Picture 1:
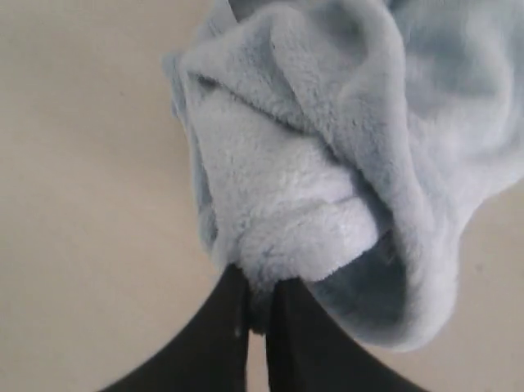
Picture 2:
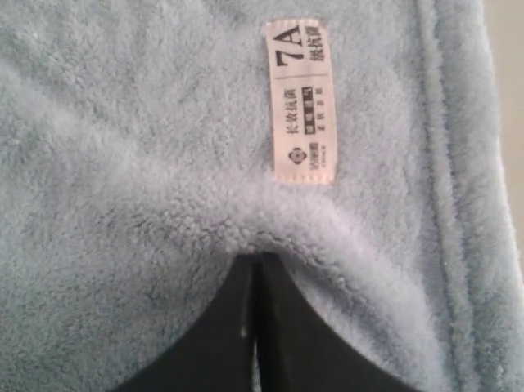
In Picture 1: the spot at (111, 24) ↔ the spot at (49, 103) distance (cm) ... 9.0
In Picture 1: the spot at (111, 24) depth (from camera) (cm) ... 36.8
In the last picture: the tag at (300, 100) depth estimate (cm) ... 11.9
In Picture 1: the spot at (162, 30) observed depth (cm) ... 35.2
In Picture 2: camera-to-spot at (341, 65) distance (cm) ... 12.5
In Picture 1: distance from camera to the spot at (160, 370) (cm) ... 6.3
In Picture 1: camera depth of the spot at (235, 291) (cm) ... 9.3
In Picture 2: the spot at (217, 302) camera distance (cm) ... 8.8
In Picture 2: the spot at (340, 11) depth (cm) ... 13.0
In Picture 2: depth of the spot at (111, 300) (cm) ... 10.6
